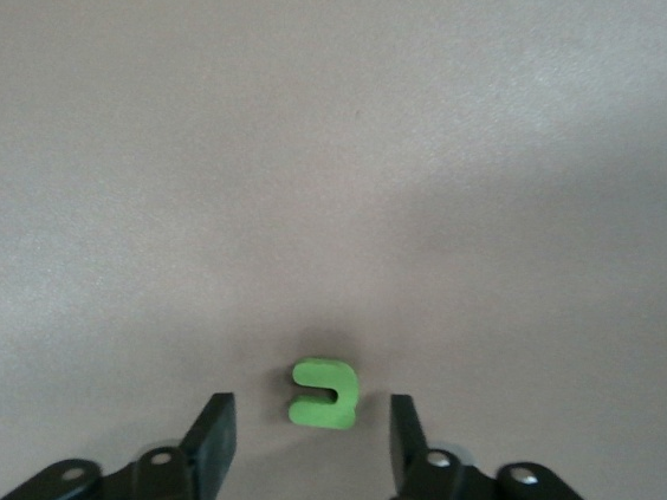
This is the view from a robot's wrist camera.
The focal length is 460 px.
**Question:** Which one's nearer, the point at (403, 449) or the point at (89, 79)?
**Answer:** The point at (403, 449)

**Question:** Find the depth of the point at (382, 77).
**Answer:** About 16.7 cm

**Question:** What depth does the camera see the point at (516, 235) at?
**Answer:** About 16.8 cm

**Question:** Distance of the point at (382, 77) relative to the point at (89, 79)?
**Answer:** About 10.6 cm

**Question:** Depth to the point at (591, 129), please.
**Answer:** About 16.7 cm

